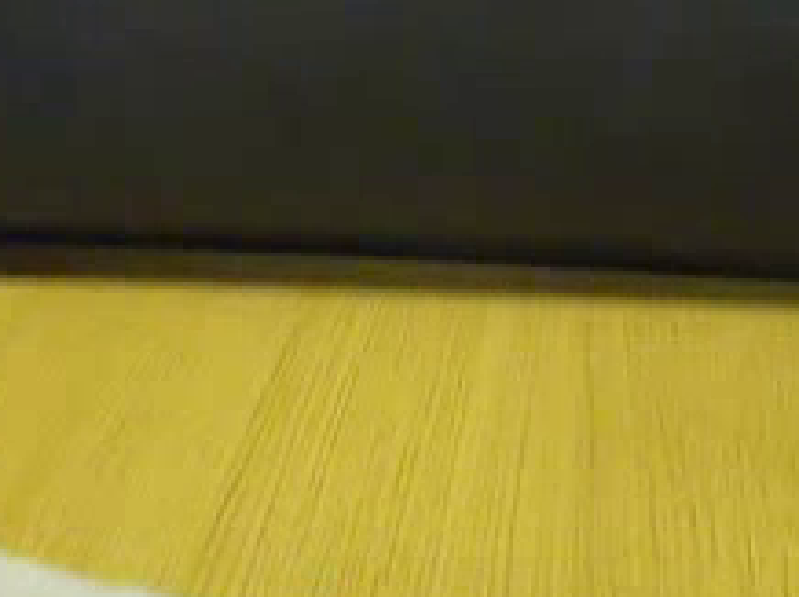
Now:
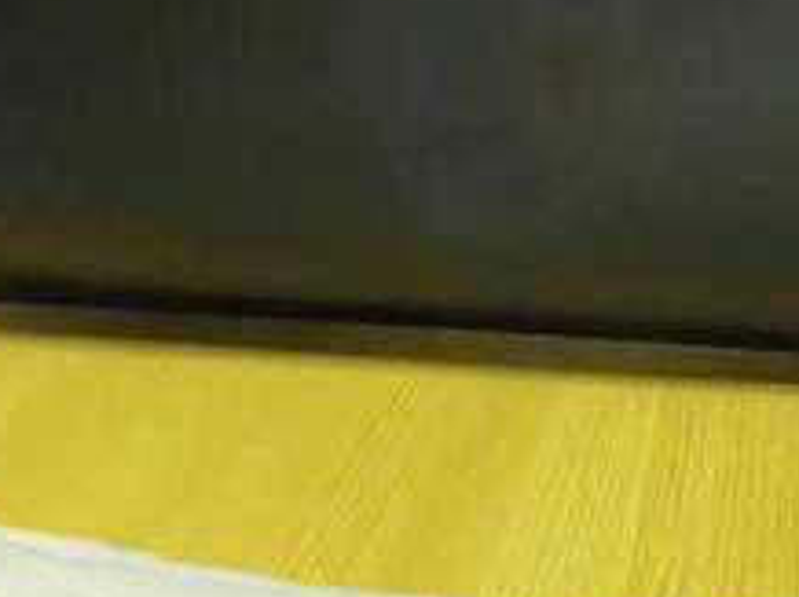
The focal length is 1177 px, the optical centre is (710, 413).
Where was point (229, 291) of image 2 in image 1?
out of view
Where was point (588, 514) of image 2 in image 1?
out of view
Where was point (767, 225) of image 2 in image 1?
[67, 138]
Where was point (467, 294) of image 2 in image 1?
out of view
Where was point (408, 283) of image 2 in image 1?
out of view
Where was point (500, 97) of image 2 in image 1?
out of view
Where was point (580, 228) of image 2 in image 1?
out of view
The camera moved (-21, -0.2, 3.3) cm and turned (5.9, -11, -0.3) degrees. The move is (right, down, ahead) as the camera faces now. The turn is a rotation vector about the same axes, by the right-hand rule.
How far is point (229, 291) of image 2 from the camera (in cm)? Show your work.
Same point in image 1: out of view, so can't triangulate
Depth ≈ 51.0 cm
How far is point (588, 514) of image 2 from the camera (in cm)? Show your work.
Same point in image 1: out of view, so can't triangulate
Depth ≈ 43.2 cm
